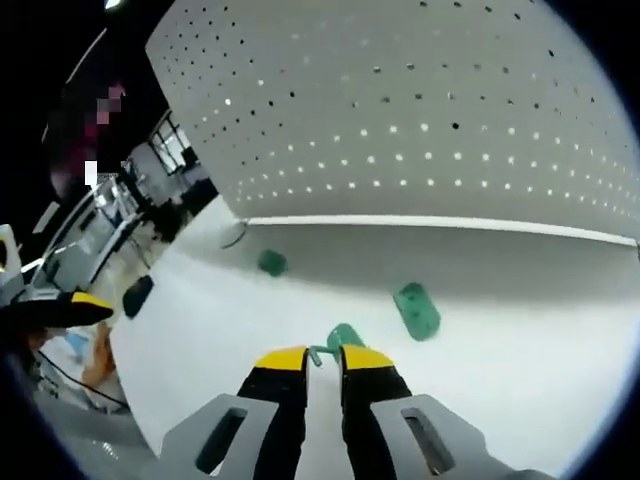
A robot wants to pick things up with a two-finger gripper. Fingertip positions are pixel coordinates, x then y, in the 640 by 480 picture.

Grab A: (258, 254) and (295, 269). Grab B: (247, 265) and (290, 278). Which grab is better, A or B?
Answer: A

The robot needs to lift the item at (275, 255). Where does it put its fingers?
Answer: [[253, 256], [300, 268]]

